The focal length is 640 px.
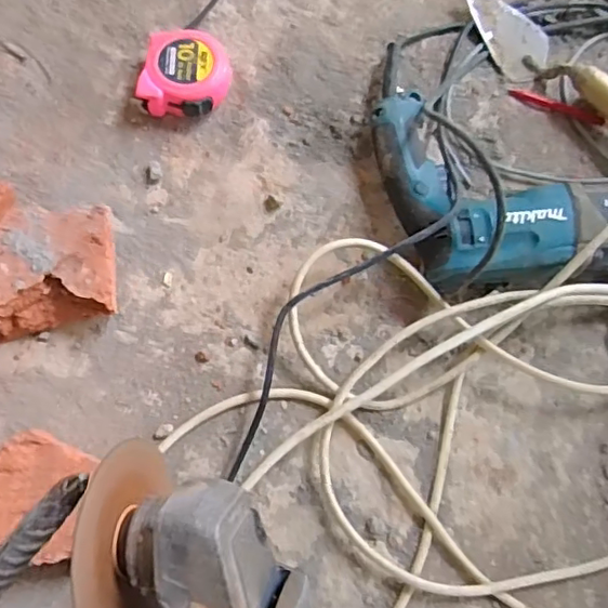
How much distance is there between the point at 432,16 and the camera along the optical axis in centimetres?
71.0

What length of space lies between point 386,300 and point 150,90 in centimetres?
31.1

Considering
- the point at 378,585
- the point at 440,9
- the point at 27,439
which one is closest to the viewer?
the point at 27,439

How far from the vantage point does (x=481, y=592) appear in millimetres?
574

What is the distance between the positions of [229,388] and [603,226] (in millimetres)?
376

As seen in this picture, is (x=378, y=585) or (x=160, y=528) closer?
(x=160, y=528)

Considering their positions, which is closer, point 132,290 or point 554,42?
point 132,290

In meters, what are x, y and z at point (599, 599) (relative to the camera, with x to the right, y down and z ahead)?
(0.270, 0.271, 0.604)

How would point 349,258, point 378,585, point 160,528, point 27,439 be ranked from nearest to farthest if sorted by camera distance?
point 160,528 → point 27,439 → point 378,585 → point 349,258

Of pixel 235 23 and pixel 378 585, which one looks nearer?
pixel 378 585

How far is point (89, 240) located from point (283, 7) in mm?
343

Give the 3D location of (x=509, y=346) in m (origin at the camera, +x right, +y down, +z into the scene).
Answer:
(0.207, 0.043, 0.658)

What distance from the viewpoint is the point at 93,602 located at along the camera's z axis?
26.2cm

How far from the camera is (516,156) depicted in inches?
27.46

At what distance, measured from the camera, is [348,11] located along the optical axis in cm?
70.0

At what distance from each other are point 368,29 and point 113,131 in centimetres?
30.0

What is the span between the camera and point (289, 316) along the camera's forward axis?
593 mm

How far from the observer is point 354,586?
1.876ft

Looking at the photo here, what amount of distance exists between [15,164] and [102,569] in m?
0.456

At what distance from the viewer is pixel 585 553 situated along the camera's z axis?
61.3 cm

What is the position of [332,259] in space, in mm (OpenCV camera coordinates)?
(28, -45, 639)

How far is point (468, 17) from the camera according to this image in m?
0.712

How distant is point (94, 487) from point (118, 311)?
0.344 meters
